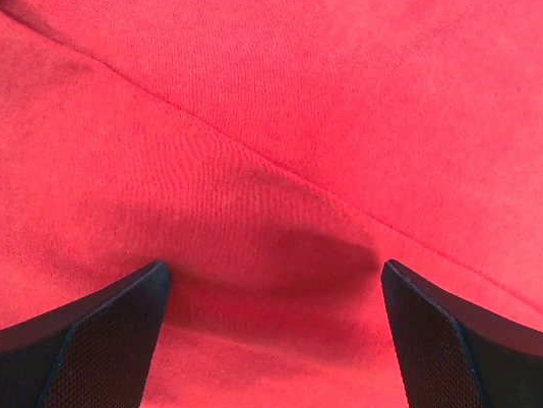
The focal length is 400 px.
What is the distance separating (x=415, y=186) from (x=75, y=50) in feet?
0.42

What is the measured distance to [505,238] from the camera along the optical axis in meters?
0.16

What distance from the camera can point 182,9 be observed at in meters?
0.13

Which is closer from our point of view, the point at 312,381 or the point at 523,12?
the point at 523,12

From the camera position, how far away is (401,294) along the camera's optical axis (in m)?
0.12

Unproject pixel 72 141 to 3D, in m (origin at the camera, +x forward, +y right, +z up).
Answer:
(0.140, -0.068, 0.021)

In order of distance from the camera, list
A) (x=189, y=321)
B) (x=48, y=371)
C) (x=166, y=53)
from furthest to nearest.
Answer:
(x=189, y=321) → (x=166, y=53) → (x=48, y=371)

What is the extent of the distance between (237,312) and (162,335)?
0.104ft

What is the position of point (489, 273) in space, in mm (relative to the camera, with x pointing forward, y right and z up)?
(161, 91, -29)

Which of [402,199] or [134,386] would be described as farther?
[402,199]

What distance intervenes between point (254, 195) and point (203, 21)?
0.199 feet

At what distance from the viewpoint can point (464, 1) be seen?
0.448ft

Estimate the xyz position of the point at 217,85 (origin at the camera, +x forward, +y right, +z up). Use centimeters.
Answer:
(13.9, -1.9, 4.0)

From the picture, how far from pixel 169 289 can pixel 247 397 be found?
0.06 m

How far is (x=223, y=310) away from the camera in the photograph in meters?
0.16

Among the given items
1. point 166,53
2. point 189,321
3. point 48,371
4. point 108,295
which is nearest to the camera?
point 48,371

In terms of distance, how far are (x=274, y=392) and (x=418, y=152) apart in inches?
4.55

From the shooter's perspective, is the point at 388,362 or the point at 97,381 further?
the point at 388,362

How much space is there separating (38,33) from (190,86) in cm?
5.1

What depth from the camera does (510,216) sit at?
15.5 centimetres

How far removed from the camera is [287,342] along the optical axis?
161mm

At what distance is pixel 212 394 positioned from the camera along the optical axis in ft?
0.55

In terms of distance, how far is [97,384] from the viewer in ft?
0.32
